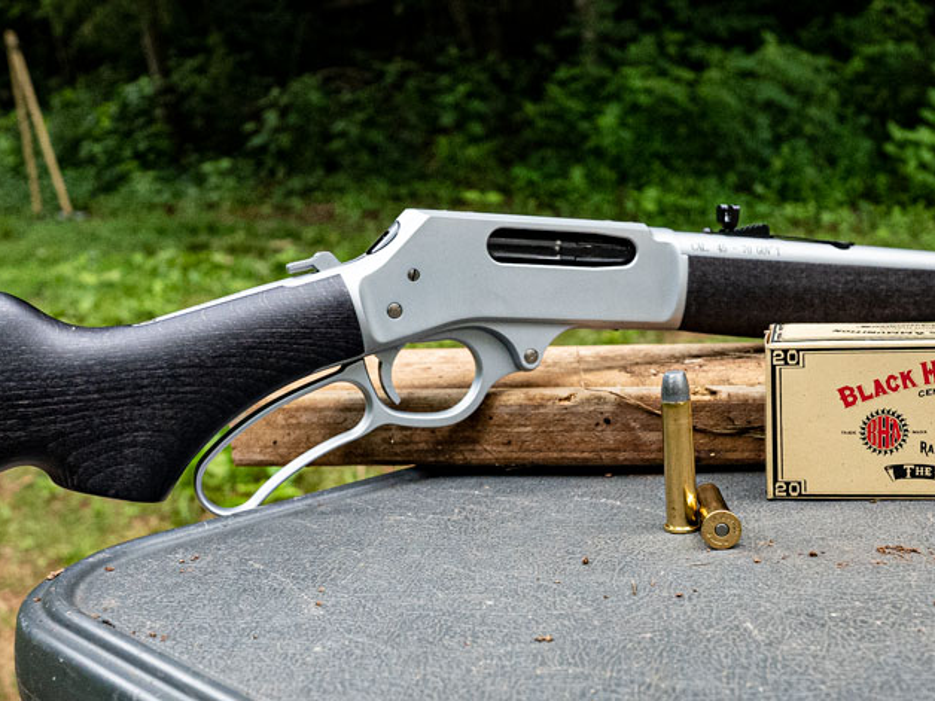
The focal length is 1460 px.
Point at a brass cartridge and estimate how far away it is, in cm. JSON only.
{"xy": [676, 454], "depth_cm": 63.2}
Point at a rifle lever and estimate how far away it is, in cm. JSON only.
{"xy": [371, 410], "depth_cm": 69.5}
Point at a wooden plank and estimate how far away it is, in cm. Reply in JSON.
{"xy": [734, 402], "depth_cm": 70.7}
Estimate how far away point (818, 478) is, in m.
0.67
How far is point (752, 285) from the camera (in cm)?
73.3
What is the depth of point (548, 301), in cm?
70.1
